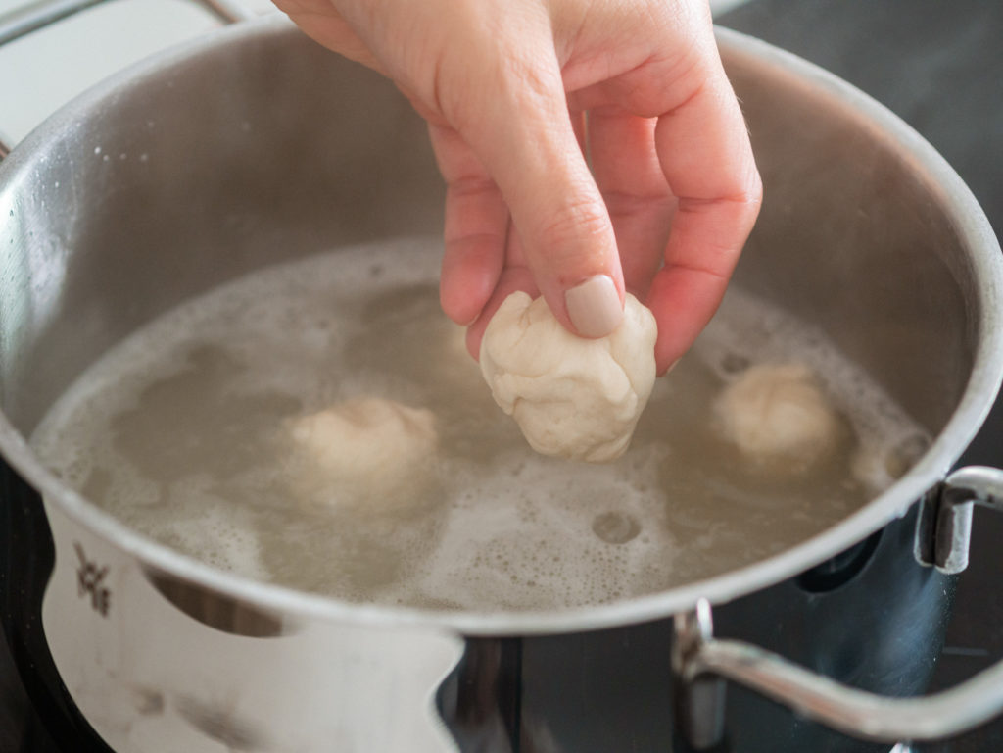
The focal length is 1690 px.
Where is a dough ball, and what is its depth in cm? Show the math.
Position in the image: (569, 378)
Opposite edges: (483, 340), (643, 409)
Size in pixels = √((643 - 483)² + (409 - 340)²) = 174 px
Actual size ≈ 3.9 cm
Depth = focal length × actual size / size in pixels = 1690 × 3.9 / 174 = 37.9 cm
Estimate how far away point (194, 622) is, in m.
0.287
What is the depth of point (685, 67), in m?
0.373
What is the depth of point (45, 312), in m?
0.413
